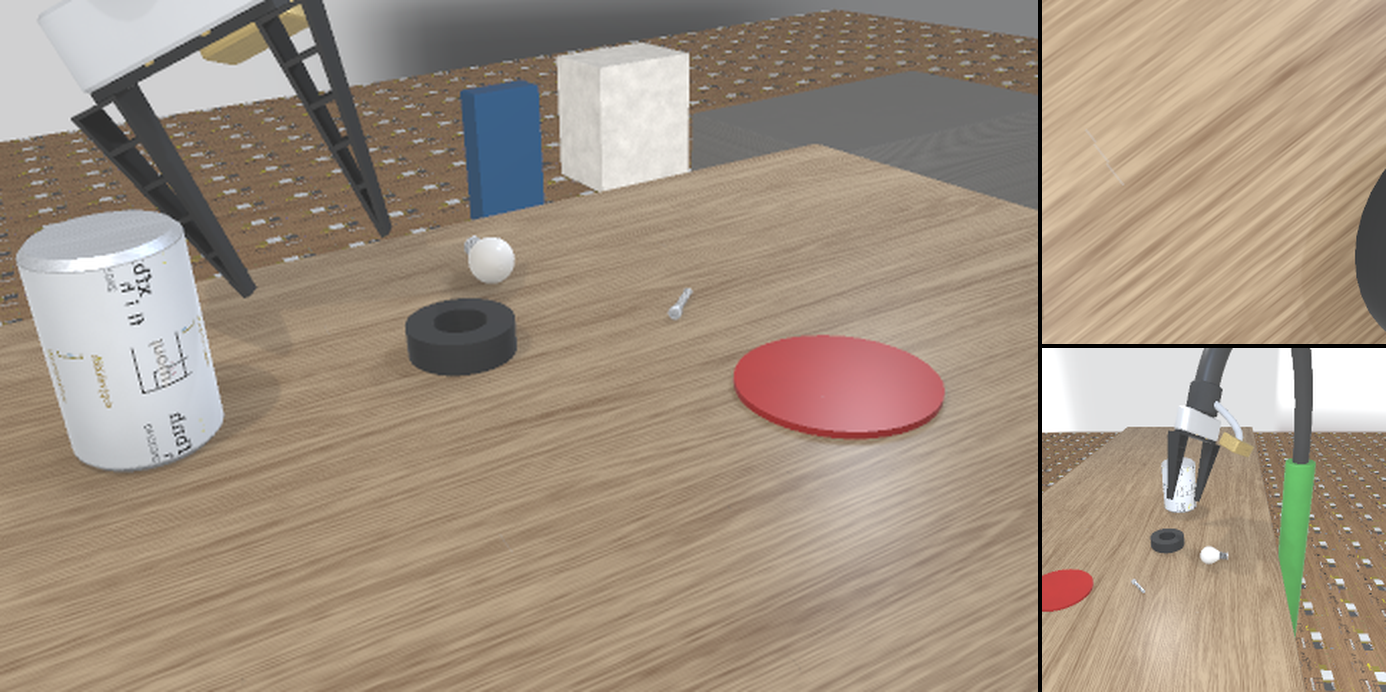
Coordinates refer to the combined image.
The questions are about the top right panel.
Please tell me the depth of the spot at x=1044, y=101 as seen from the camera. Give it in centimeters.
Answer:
Roughly 16.3 cm.
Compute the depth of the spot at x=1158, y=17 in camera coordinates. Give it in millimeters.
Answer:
The depth is 166 mm.
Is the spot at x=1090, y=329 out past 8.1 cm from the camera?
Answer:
yep
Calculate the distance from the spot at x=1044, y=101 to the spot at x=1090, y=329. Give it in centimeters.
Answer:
Around 5.0 cm, point to point.
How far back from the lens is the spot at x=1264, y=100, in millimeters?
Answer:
177 mm or so.
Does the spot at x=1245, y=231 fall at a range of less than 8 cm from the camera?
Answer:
nope
